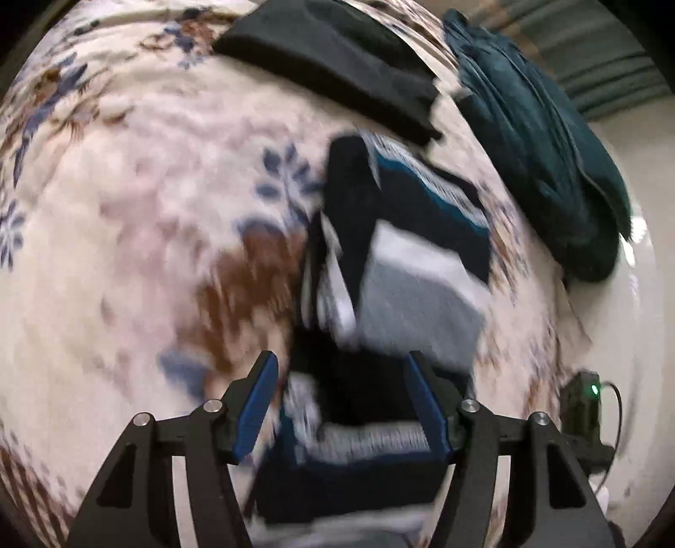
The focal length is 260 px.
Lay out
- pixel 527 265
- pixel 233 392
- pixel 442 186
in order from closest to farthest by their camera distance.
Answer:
1. pixel 233 392
2. pixel 442 186
3. pixel 527 265

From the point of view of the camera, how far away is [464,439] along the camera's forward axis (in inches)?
2.49

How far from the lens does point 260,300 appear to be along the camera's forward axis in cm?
18.5

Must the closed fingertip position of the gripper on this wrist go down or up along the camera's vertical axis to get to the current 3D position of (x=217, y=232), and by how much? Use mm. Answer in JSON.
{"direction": "up", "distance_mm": 74}

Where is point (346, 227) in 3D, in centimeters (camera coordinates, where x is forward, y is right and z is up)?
(19.7, 0.4, 4.5)

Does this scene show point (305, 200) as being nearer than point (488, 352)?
Yes

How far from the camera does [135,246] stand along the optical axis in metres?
0.136

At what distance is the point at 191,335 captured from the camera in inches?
6.11

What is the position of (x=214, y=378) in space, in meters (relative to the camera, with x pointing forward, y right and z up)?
(0.159, -0.088, -0.065)

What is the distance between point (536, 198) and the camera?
0.446 metres

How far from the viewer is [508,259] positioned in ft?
1.377

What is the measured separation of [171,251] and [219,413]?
0.131 meters

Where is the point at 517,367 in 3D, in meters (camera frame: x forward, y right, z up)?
(0.398, 0.342, -0.157)

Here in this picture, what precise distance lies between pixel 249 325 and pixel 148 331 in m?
0.075

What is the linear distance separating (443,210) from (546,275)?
1.831 feet

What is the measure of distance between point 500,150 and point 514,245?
218mm

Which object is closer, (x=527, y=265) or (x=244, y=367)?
(x=244, y=367)

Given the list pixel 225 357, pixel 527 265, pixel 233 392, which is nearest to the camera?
pixel 233 392

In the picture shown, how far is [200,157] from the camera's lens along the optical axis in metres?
0.168

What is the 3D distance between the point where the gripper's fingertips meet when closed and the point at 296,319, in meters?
0.075

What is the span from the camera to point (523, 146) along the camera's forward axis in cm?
41.1

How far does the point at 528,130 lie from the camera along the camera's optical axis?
393mm

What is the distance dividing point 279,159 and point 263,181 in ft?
0.097

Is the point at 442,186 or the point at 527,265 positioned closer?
the point at 442,186

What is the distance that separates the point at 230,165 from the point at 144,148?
78 millimetres

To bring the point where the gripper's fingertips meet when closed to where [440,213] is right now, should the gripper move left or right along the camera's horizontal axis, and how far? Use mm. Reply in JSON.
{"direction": "right", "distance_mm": 104}

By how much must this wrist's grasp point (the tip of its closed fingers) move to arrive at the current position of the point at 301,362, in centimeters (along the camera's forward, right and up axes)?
(5.8, -2.9, -2.3)
